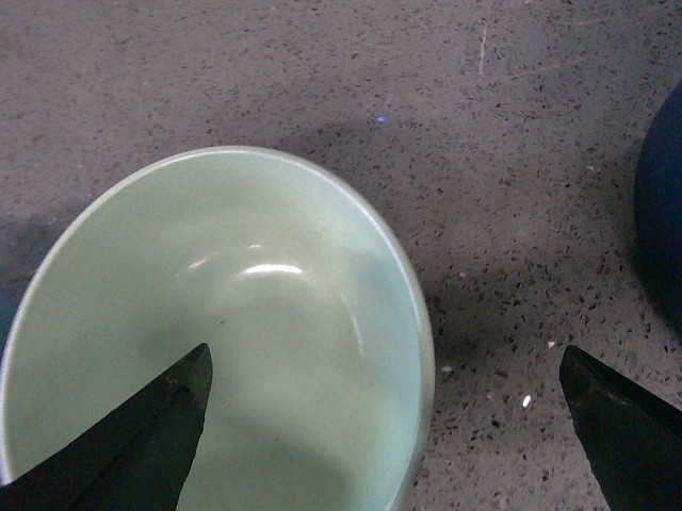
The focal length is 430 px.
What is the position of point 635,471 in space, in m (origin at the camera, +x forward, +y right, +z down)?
(0.078, 0.055, 0.039)

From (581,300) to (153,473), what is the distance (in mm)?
136

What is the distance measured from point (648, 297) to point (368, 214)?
0.104 meters

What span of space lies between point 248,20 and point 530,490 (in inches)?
8.88

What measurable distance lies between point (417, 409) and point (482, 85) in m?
0.134

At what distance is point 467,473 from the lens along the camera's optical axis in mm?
138

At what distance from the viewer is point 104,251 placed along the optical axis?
0.421 ft

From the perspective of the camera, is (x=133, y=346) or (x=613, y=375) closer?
(x=613, y=375)

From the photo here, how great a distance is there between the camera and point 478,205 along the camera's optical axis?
157mm

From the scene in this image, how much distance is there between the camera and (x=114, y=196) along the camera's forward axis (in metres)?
0.119

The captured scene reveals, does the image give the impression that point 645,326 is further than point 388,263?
Yes

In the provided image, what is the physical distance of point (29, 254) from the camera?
198mm

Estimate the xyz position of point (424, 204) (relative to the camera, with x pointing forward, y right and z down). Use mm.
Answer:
(162, 32, -21)

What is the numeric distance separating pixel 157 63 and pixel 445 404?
0.670 feet

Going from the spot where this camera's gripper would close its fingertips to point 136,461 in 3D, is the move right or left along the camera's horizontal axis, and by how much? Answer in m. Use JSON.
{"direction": "left", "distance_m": 0.042}

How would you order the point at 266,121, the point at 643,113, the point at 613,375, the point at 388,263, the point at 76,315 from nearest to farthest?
the point at 613,375
the point at 388,263
the point at 76,315
the point at 643,113
the point at 266,121

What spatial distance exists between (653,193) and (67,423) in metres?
0.200

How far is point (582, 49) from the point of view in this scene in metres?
0.163

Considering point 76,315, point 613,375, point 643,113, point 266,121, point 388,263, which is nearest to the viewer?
point 613,375

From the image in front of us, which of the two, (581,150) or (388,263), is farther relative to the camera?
(581,150)

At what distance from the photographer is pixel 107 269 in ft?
0.434

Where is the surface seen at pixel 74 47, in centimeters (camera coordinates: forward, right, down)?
(22.4, -14.2, -11.4)

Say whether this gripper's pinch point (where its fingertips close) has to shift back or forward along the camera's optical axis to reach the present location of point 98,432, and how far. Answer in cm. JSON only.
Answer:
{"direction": "back", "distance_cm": 3.0}

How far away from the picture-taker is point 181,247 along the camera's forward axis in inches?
5.95

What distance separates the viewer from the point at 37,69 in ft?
0.743

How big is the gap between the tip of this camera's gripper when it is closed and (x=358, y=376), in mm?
54

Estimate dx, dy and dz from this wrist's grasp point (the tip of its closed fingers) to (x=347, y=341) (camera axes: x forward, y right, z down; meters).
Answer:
(0.055, -0.006, 0.007)
